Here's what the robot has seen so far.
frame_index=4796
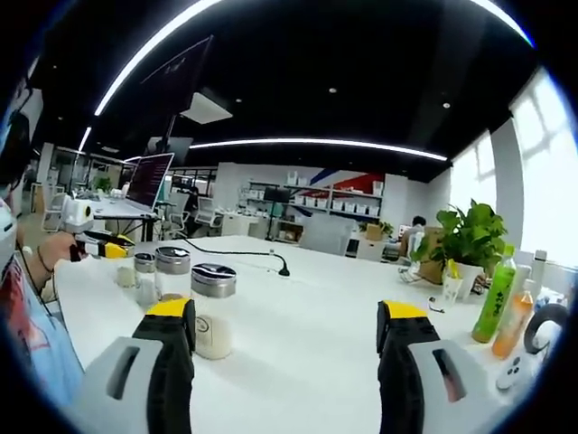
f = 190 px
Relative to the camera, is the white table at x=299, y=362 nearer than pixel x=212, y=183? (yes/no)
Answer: yes
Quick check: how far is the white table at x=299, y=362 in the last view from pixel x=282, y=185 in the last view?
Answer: 17.3 ft
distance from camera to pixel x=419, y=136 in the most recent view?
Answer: 9.3 ft
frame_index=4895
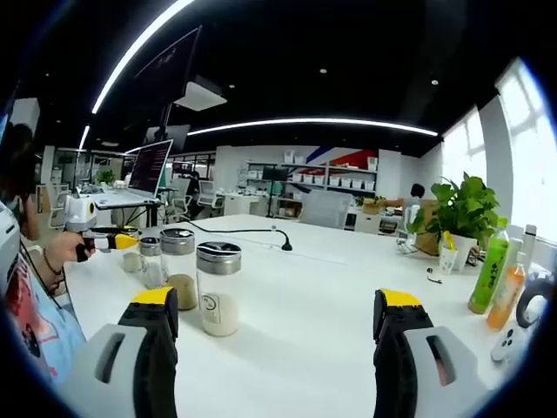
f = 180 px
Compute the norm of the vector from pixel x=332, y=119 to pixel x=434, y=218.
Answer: 10.9 ft
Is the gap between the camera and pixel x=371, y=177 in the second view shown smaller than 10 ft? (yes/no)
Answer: no
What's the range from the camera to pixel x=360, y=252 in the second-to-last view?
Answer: 9.1 ft
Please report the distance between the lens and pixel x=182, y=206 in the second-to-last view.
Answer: 8.5 ft
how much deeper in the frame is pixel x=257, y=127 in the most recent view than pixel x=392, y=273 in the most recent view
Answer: 14.0 ft
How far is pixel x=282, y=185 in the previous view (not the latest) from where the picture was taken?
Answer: 17.6 ft
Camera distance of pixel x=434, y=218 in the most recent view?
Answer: 1.7 ft
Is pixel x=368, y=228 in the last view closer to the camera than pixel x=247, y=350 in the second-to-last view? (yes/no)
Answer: no
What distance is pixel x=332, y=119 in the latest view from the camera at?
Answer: 10.7 ft
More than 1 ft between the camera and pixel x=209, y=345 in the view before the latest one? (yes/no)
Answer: no
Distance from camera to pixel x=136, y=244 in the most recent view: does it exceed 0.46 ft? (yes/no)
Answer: yes
